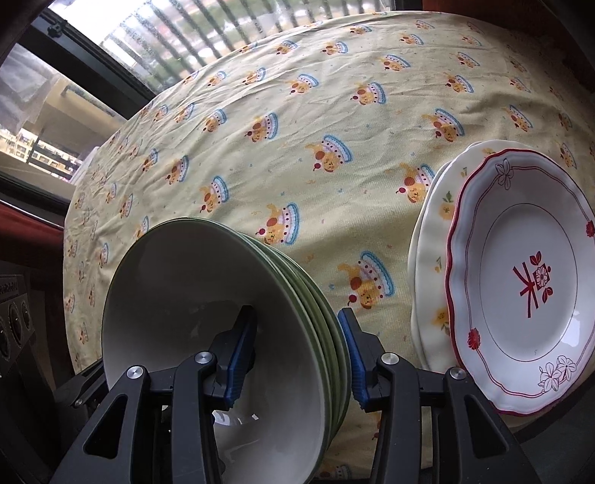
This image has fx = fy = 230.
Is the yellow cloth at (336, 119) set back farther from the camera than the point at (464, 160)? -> Yes.
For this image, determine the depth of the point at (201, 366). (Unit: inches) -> 2.7
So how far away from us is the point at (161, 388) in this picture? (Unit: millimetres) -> 60
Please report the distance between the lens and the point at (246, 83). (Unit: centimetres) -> 26.1
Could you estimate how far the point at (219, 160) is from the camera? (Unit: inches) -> 9.1
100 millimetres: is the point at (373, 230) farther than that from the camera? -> Yes.
